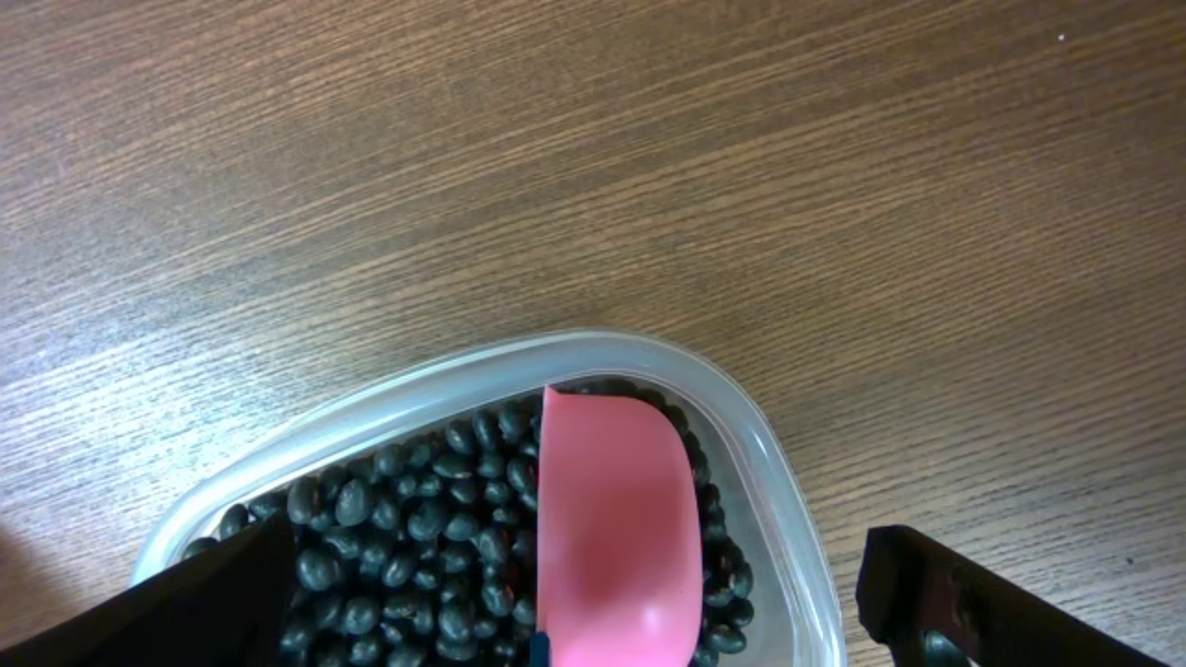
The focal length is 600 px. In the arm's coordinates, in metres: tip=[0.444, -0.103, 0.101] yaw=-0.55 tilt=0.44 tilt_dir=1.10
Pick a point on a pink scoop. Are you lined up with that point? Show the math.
Pink scoop: at (623, 438)
Spot straight below the gripper: (592, 498)
Error right in the picture ~ 0.007 m
Error up in the picture ~ 0.012 m
Picture right, in the arm's axes = (cos(yaw), sin(yaw)) = (cos(-0.55), sin(-0.55)) = (0.853, -0.523)
Picture up, in the arm's axes = (-sin(yaw), cos(yaw)) = (0.523, 0.853)
Move = error right * picture right + error up * picture up = 0.007 * (0.853, -0.523) + 0.012 * (0.523, 0.853) = (0.012, 0.007) m
New position = tip + move = (0.444, -0.103) + (0.012, 0.007) = (0.456, -0.096) m
Length of the move = sqrt(0.012**2 + 0.007**2) = 0.014 m
Lined up (within 0.02 m)? 0.014 < 0.02, so yes
